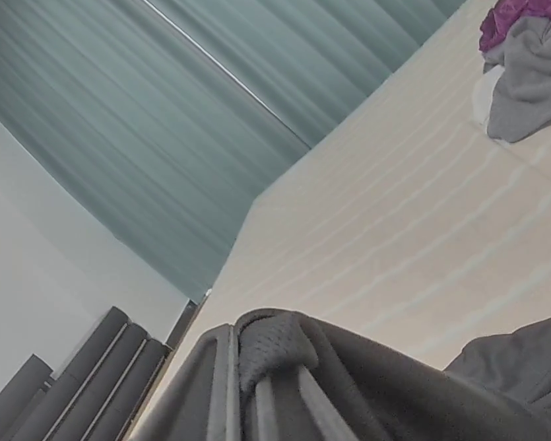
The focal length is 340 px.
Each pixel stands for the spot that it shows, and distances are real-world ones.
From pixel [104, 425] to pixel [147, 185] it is 157cm.
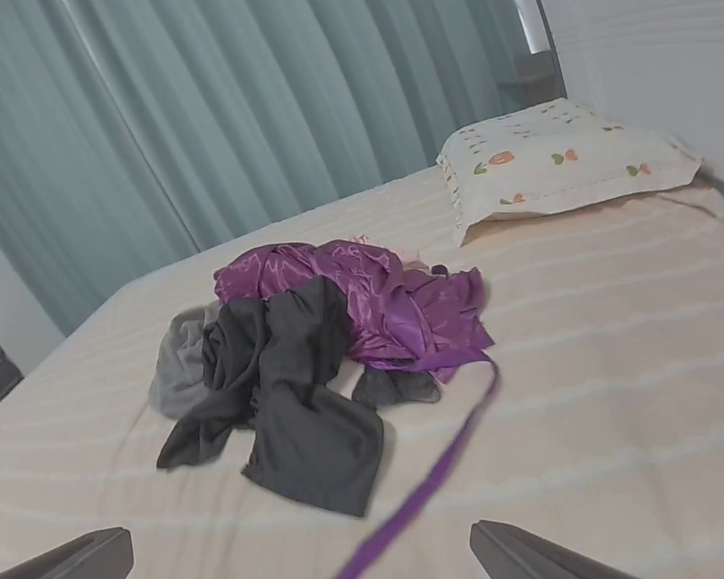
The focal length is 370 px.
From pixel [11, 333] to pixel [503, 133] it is 306cm.
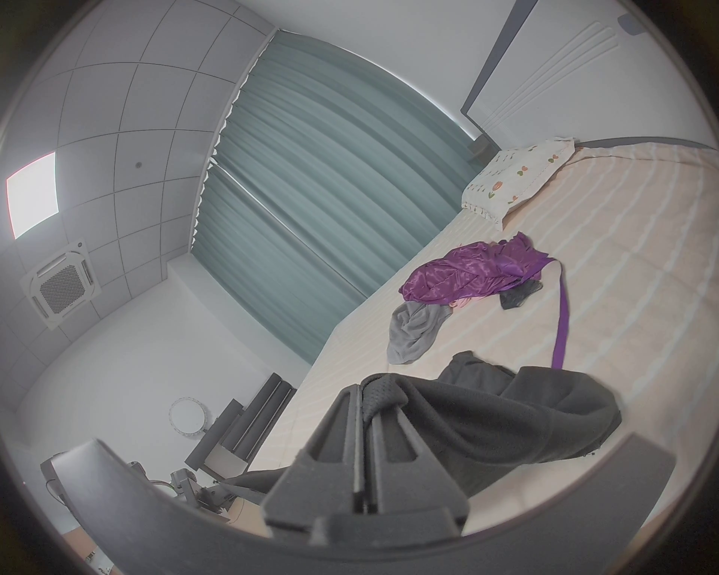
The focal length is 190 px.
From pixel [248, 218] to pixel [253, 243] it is 31cm.
